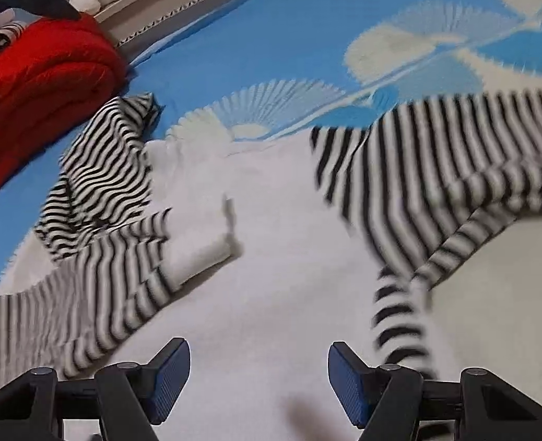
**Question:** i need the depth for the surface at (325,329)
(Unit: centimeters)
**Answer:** I'd say 25.1 centimeters.

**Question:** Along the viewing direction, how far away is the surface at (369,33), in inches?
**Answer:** It's roughly 20.2 inches from the lens.

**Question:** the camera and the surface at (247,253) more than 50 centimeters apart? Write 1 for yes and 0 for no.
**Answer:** 0

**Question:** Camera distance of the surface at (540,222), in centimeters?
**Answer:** 23.2 centimeters or so.

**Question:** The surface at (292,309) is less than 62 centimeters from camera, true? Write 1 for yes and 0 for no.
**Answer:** 1

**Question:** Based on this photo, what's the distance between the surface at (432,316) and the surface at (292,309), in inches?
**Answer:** About 3.9 inches.

